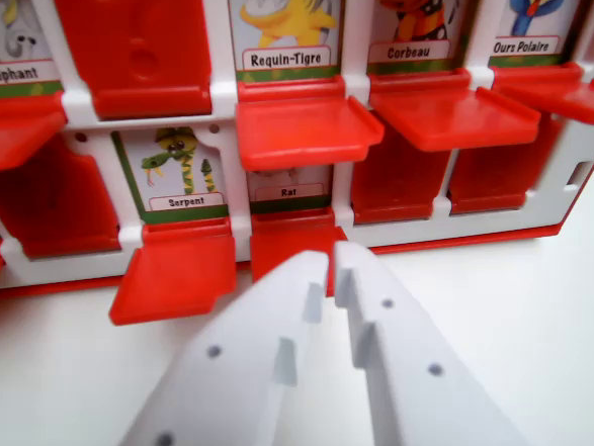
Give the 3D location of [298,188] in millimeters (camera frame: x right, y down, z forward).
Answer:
(0, -11, 108)

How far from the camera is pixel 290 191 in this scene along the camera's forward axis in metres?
0.11

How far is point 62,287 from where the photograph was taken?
10.9cm

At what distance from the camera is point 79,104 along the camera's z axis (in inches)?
2.97

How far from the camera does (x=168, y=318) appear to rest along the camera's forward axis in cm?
7.9

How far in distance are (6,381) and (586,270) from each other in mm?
208

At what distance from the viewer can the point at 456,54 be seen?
9.0cm

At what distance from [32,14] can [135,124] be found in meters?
0.03

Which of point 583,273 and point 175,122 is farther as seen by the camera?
point 583,273

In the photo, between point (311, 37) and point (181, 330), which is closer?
point (311, 37)

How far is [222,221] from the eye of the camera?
107 millimetres

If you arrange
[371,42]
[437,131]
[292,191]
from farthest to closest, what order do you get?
[292,191] > [371,42] > [437,131]

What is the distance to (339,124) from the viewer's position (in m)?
0.07

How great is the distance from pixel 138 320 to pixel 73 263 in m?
0.04

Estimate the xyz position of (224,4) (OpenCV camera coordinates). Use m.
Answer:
(-0.015, -0.044, 0.071)

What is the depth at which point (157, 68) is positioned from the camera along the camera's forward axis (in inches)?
2.92

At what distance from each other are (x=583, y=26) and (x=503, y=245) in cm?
7.5

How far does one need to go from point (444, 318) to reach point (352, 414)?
4.7cm

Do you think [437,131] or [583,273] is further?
[583,273]

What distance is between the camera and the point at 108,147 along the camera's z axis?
0.09m

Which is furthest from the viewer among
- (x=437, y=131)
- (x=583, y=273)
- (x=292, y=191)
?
(x=583, y=273)

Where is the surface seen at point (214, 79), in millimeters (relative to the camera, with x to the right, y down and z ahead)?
(-19, -33, 79)
